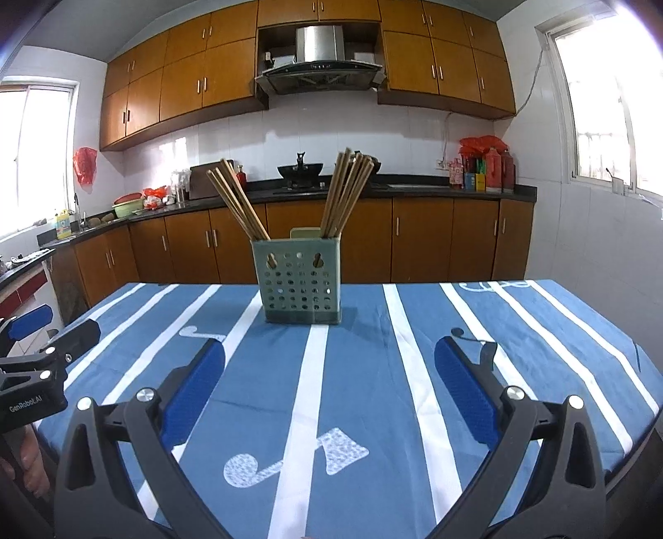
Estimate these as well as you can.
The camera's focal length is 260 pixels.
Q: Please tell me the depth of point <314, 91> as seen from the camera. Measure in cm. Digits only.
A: 165.2
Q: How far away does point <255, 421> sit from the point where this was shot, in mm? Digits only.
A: 222
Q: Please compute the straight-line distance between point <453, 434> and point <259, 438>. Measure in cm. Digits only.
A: 19.0
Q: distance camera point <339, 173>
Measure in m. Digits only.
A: 0.281
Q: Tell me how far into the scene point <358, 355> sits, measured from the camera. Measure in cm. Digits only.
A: 32.6
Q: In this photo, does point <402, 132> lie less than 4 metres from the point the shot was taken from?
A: yes
